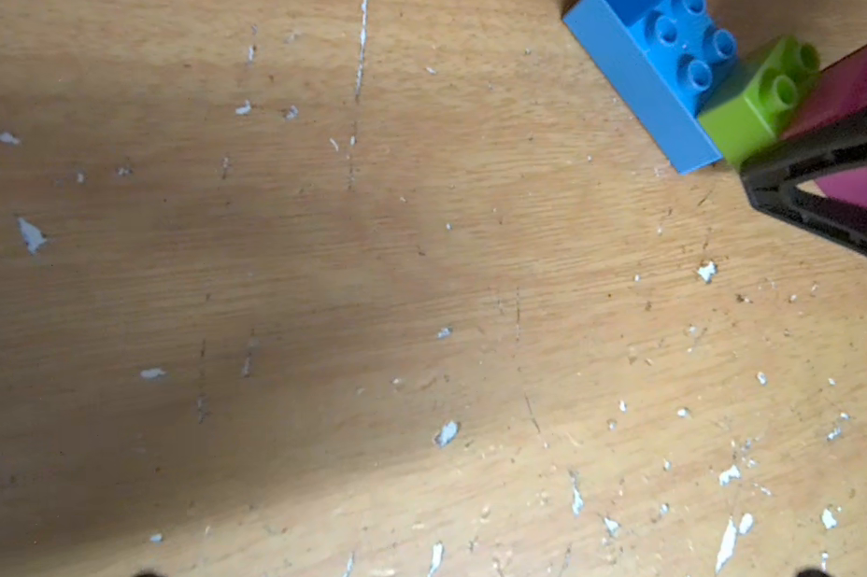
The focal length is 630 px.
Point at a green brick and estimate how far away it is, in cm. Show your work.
Position in the image: (753, 105)
Edge pixels: (733, 72), (789, 121)
Apparent size = sqrt((789 - 733)^2 + (121 - 72)^2) = 74 px
True size: about 2.0 cm
Distance from the camera = focal length * true size / apparent size = 630 * 2.0 / 74 = 17.0 cm
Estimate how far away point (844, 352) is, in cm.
23.3
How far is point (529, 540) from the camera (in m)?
0.175
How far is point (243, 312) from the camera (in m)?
0.154
